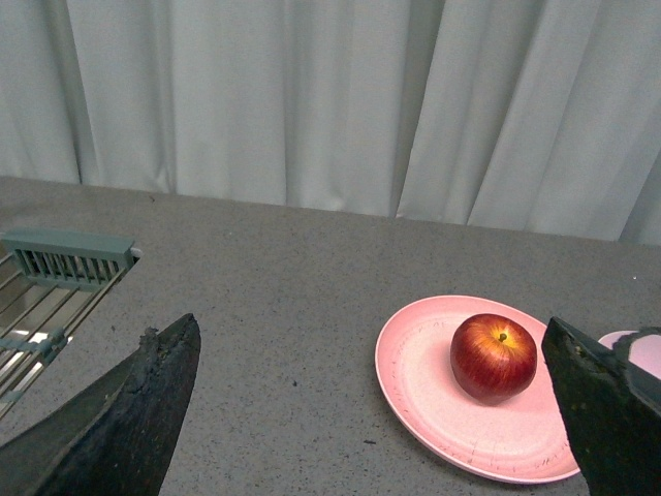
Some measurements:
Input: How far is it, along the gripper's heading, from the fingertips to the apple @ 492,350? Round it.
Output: Still 21 cm.
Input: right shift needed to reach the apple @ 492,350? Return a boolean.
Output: true
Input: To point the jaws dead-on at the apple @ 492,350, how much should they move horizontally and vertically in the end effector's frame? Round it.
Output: It's 14 cm to the right and 20 cm down in the gripper's frame.
